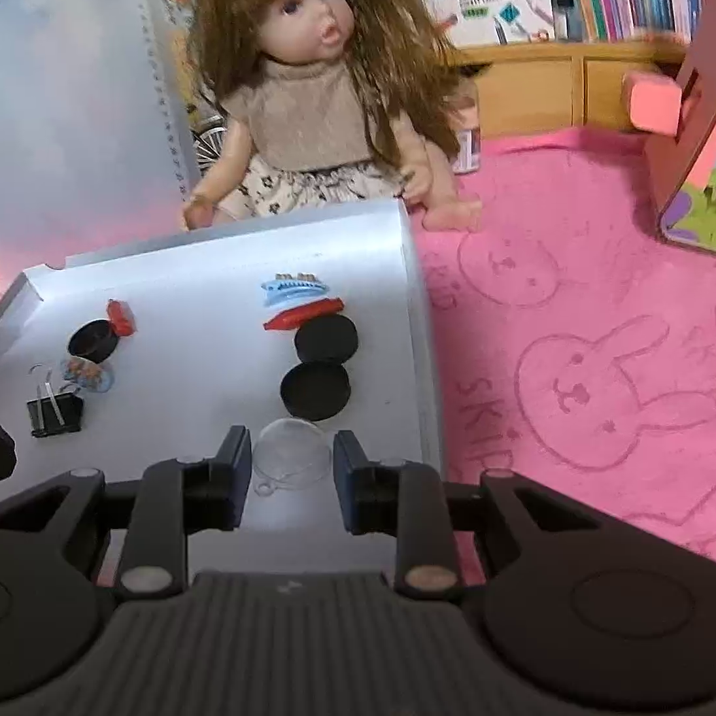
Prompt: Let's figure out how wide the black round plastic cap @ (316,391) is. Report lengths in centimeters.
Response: 3.3

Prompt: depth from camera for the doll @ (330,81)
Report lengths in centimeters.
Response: 29.8

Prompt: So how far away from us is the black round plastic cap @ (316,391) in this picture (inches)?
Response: 9.1

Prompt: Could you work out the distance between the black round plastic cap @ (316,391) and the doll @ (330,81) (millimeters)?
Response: 206

